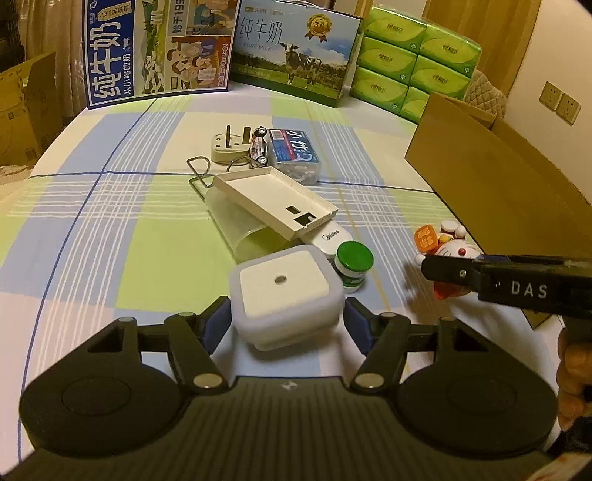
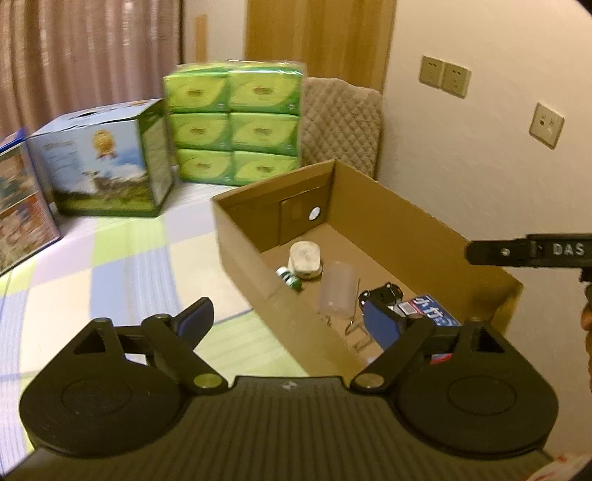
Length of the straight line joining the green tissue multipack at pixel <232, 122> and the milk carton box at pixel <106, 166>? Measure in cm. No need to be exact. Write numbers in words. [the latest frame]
twenty-five centimetres
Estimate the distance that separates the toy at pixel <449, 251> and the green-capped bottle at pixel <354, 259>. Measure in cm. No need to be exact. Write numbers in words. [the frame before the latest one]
seven centimetres
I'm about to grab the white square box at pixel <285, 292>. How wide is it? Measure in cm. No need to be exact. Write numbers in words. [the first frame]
six centimetres
